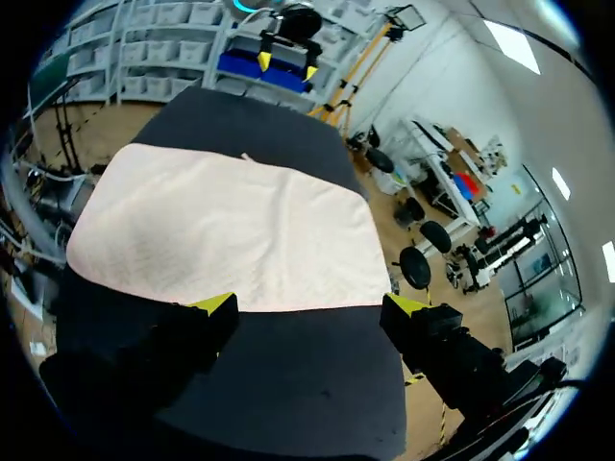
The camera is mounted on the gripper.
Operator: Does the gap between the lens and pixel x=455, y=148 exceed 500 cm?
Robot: No.
